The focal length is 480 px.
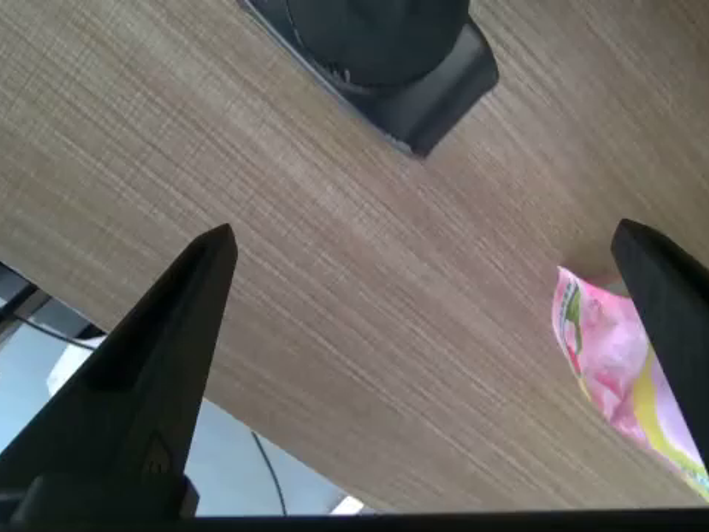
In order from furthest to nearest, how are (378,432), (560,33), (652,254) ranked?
(378,432) → (560,33) → (652,254)

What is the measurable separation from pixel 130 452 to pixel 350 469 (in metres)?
0.22

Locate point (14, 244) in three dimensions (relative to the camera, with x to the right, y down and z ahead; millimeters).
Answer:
(-157, -10, 232)

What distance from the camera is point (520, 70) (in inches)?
7.89

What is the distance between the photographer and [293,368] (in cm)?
25.1

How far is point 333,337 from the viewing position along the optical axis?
24.6cm

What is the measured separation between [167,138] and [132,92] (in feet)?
0.07

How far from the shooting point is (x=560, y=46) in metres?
0.20

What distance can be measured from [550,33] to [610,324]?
0.456 ft

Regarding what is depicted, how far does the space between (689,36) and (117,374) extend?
0.805 feet

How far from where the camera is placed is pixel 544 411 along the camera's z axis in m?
0.26

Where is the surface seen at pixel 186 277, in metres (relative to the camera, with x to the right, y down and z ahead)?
(-0.034, 0.002, 0.101)

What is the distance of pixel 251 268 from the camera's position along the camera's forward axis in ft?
0.77

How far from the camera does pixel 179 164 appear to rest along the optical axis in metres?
0.22

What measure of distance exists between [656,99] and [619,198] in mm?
45

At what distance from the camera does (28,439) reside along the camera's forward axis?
6.9 centimetres

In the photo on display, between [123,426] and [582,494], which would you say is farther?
[582,494]

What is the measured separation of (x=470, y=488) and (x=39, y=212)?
265 mm

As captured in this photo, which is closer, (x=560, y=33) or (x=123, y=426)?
(x=123, y=426)

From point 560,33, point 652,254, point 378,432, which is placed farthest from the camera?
point 378,432

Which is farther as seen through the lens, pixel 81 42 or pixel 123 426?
pixel 81 42

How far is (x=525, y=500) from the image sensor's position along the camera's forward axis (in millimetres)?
281

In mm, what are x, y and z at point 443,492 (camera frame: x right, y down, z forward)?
(52, 131, 277)
